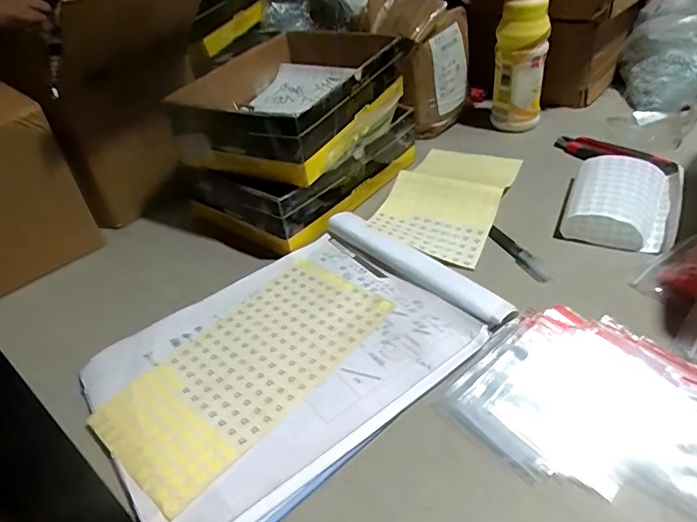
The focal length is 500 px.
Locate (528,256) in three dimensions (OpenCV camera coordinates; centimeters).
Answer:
(17.6, -0.4, 49.0)

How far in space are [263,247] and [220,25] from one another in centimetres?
41.1

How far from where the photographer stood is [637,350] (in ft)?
1.26

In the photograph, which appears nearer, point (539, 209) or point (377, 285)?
point (377, 285)

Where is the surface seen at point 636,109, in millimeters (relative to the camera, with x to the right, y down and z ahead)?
(402, -211, 701)

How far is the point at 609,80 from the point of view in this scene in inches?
29.66

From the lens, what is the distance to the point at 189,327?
45.9 cm

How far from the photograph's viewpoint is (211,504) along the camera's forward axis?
1.076 feet

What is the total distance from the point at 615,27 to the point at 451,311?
1.778ft

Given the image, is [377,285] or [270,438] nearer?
[270,438]

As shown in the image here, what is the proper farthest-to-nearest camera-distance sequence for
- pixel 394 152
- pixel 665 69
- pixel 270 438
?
pixel 665 69 → pixel 394 152 → pixel 270 438

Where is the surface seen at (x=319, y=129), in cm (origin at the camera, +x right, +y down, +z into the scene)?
(-2.8, -12.9, 49.4)

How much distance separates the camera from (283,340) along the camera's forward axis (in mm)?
443

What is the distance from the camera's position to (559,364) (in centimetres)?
38.6

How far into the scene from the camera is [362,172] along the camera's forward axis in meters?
0.59

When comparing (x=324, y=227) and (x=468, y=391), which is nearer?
(x=468, y=391)

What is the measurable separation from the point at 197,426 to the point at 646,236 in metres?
0.45

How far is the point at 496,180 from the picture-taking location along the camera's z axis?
0.61 metres

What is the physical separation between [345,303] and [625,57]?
632 millimetres

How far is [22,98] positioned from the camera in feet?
1.57

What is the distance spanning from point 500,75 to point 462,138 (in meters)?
0.10

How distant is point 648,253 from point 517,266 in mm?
127

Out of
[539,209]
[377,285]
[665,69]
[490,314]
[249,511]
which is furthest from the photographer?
[665,69]
